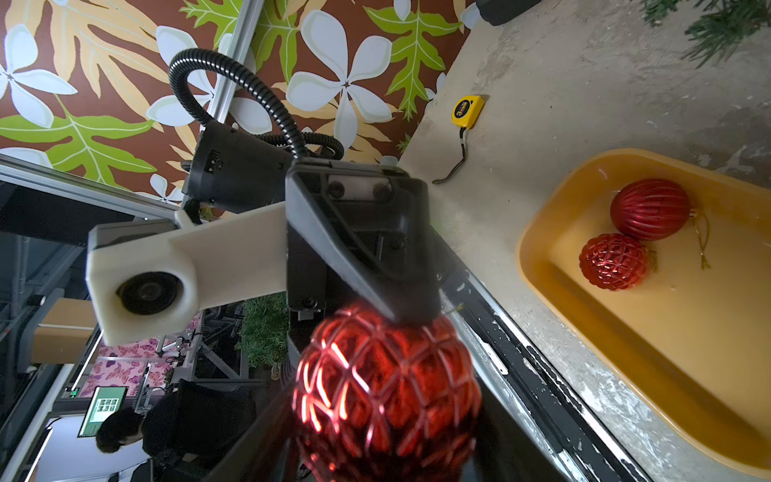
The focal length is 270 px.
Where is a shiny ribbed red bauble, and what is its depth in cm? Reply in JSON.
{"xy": [614, 256], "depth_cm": 26.6}
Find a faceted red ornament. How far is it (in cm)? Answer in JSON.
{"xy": [386, 397], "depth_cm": 6.7}
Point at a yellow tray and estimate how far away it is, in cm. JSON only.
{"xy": [681, 332], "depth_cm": 25.3}
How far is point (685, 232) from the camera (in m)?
0.265
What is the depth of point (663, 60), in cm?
31.6
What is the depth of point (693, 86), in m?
0.291
